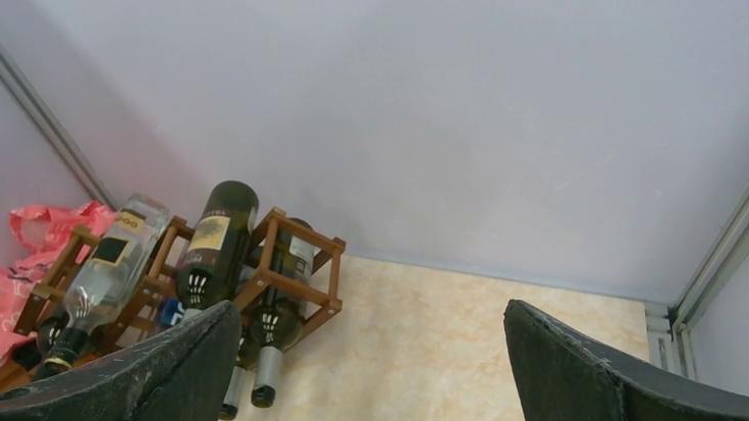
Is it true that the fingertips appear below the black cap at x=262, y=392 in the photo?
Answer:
No.
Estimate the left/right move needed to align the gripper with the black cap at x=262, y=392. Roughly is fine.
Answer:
141mm left.
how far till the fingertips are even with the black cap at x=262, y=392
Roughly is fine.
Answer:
125mm.
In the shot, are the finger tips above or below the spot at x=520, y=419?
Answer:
Above.
